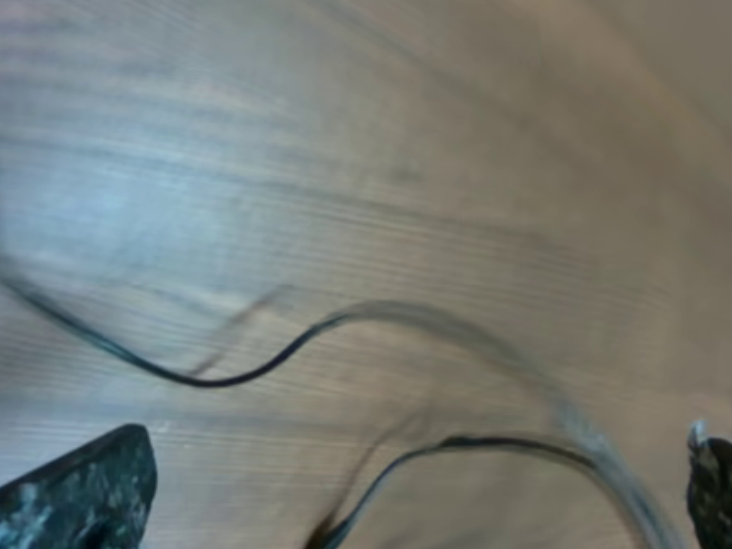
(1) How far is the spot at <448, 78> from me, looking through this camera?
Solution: 43.8 centimeters
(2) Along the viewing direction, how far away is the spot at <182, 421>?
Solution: 34.4 centimeters
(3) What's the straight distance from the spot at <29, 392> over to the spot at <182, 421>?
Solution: 8.0 centimeters
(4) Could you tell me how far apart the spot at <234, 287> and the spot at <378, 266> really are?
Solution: 10.8 centimeters
